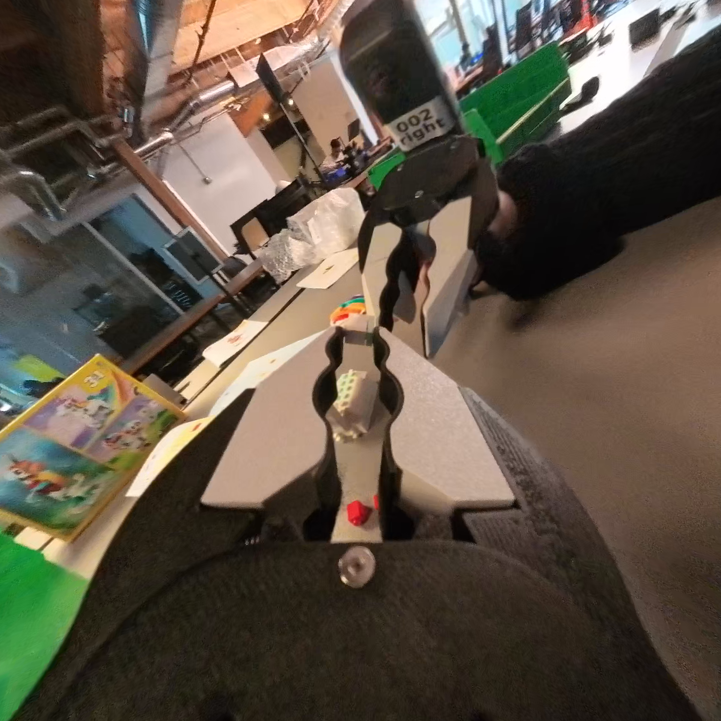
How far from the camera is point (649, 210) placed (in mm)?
232

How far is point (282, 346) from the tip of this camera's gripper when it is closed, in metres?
0.331

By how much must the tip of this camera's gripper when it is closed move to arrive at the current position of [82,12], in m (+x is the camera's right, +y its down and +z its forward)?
(-2.283, -2.842, 2.334)

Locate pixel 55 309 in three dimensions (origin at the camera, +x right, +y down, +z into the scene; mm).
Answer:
(-4574, -764, 4540)

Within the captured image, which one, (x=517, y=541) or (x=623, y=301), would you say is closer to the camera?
(x=517, y=541)

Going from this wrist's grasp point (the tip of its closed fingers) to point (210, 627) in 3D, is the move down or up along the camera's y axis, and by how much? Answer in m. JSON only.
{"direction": "down", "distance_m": 0.054}

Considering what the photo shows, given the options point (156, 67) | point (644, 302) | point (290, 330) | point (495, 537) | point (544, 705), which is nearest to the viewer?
point (544, 705)

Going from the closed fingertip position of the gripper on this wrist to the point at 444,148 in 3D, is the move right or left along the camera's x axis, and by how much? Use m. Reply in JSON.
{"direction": "right", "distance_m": 0.057}

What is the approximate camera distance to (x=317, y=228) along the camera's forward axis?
65.0 centimetres

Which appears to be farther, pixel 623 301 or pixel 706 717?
pixel 623 301

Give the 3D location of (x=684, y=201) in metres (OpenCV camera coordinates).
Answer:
(0.240, -0.118, 0.223)

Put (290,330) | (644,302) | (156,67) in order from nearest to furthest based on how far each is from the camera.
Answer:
1. (644,302)
2. (290,330)
3. (156,67)

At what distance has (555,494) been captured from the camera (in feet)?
0.214

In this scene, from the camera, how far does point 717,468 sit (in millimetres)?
112

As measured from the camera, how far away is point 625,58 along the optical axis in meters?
0.932

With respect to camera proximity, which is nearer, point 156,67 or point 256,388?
point 256,388

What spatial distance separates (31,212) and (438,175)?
5375 mm

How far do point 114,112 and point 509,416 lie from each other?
18.624 ft

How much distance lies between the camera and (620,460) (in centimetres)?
12.9

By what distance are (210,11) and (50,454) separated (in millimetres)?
5282

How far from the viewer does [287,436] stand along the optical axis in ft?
0.257

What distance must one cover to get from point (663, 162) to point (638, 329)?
0.495ft

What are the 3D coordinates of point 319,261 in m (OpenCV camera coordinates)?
(-0.101, -0.241, 0.739)

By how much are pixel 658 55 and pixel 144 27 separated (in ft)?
12.863

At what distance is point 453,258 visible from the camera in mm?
172

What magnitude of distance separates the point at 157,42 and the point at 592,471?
4526mm

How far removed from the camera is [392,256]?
0.201 metres
